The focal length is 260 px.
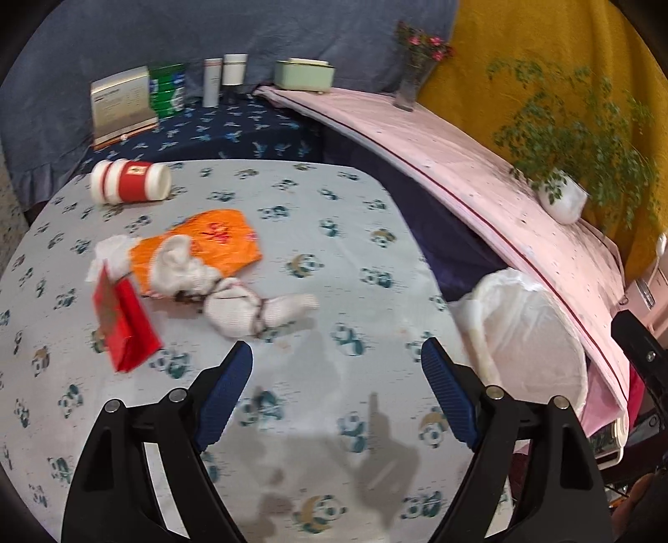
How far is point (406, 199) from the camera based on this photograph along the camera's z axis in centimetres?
64.1

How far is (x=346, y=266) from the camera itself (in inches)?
10.75

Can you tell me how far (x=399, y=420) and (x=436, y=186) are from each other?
39.0 cm

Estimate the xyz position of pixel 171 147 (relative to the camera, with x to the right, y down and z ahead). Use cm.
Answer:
(-38.3, -29.0, 46.0)

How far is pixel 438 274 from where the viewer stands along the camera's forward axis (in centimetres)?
68.0

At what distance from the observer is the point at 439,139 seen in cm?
65.6

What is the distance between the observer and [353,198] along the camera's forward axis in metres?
0.371

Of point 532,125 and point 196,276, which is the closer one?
point 196,276

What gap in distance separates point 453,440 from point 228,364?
0.193 m

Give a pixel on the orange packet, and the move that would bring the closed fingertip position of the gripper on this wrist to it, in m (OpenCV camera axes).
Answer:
(209,247), offset (-0.118, -0.058, 0.091)

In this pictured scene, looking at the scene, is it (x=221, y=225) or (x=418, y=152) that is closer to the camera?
(x=221, y=225)

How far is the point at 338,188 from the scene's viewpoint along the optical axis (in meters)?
0.382

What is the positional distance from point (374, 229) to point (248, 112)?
67.7 cm

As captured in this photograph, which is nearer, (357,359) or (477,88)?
(357,359)

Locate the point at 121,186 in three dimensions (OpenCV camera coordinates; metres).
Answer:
(-0.283, -0.113, 0.239)

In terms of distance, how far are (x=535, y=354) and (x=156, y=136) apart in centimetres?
97.4

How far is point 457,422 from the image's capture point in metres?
0.069

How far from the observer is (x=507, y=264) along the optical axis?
1.192ft
